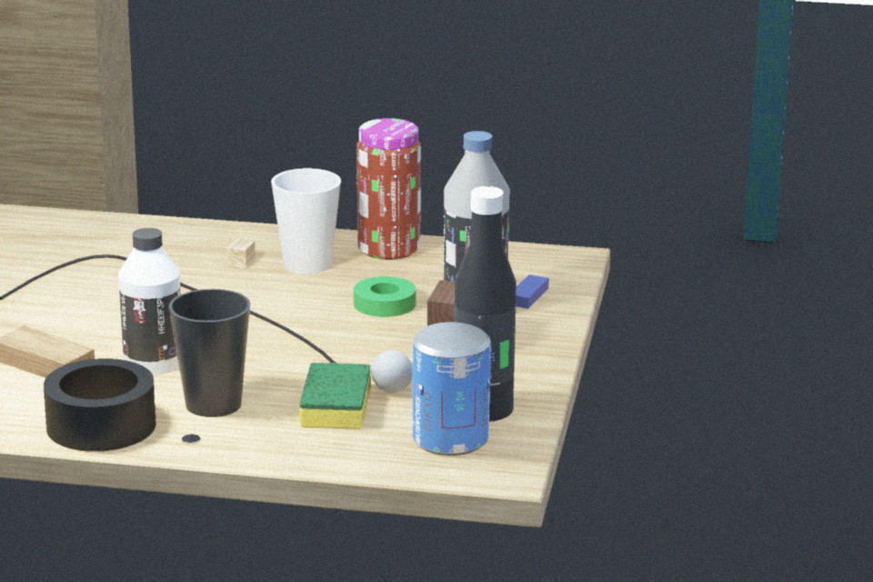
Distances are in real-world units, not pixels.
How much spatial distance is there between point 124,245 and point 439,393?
2.081 feet

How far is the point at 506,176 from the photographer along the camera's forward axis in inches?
211.31

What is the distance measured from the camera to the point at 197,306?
225.2 cm

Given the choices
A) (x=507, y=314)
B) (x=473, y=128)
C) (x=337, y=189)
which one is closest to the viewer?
(x=507, y=314)

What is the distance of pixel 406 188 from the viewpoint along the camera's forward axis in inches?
100.96

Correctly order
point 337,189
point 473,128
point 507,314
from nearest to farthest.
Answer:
point 507,314, point 337,189, point 473,128

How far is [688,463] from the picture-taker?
4.065 m

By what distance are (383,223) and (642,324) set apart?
82.47 inches

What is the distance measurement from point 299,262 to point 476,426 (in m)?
0.469

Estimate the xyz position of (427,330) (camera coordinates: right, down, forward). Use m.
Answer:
(-0.008, 0.038, 2.164)

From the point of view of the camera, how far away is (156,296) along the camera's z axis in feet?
7.504

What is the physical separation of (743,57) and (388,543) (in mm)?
2791

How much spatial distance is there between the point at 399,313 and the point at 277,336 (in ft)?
0.458

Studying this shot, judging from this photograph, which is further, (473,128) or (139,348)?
(473,128)

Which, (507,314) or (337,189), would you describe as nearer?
(507,314)

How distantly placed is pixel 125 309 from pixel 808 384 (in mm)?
2310

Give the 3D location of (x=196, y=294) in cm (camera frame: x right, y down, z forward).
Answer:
(-23.8, 0.3, 224.8)

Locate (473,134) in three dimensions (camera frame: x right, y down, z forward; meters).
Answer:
(0.039, -0.166, 2.404)

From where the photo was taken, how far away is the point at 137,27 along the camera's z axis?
21.078 ft

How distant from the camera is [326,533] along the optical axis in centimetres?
382.8

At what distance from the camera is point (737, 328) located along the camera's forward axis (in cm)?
459.2

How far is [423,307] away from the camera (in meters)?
2.479

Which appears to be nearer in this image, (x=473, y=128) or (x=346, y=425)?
(x=346, y=425)
